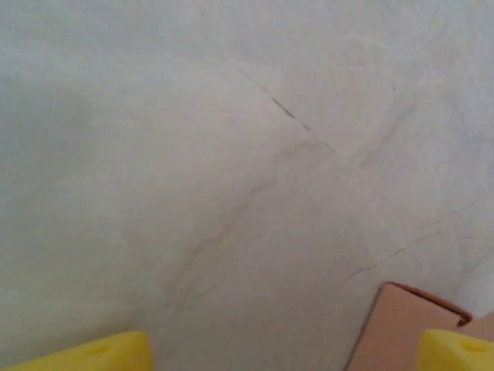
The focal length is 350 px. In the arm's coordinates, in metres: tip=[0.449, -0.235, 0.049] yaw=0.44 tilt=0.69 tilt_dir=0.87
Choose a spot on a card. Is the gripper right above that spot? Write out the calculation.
Card: at (393, 358)
Going straight down, the gripper lands at: (231, 312)
Gap right in the picture ~ 0.058 m
Gap up in the picture ~ -0.029 m
Picture right, in the arm's axes = (cos(yaw), sin(yaw)) = (cos(0.44), sin(0.44)) = (0.905, 0.426)
Picture up, in the arm's axes = (-sin(yaw), cos(yaw)) = (-0.426, 0.905)
Move = gap right * picture right + gap up * picture up = 0.058 * (0.905, 0.426) + (-0.029) * (-0.426, 0.905) = (0.065, -0.002) m
Target = tip + move = (0.449, -0.235) + (0.065, -0.002) = (0.514, -0.237) m
Distance to move = sqrt(0.065**2 + (-0.002)**2) = 0.065 m
Lined up (within 0.02 m)? 0.065 >= 0.02, so no
